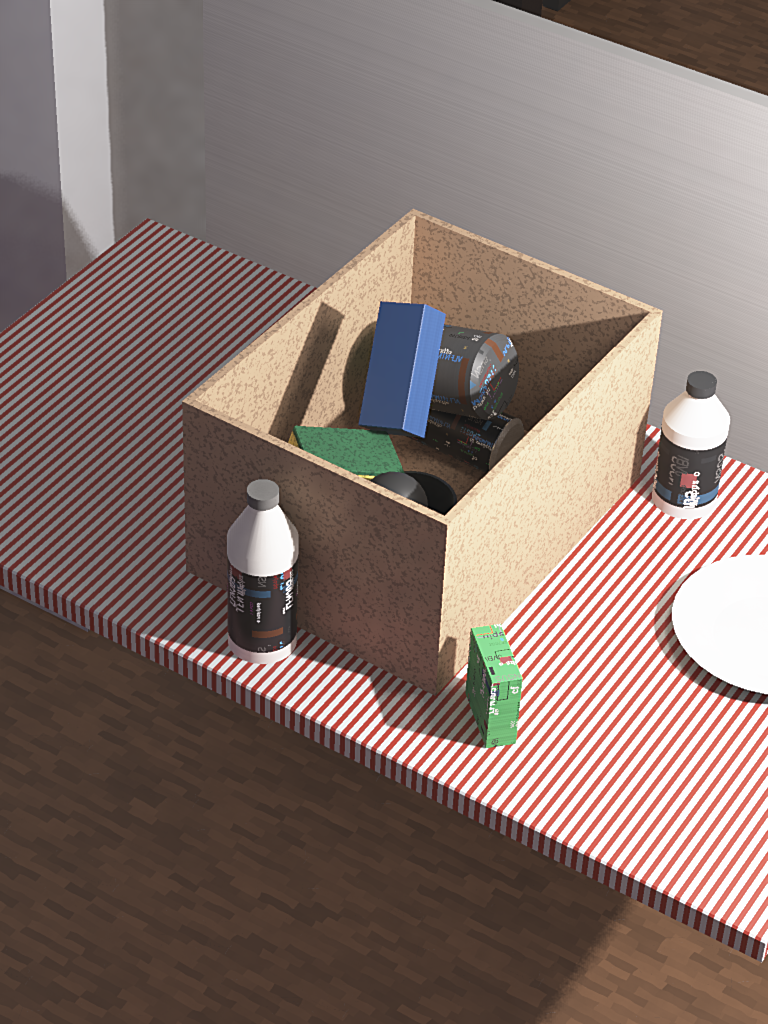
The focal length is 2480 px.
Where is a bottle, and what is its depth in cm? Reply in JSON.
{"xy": [691, 450], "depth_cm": 252.7}
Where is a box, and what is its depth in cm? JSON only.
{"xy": [402, 368], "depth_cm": 241.9}
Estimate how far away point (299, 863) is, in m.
3.37
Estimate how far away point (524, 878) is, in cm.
336.7
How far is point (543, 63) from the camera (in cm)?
268.1
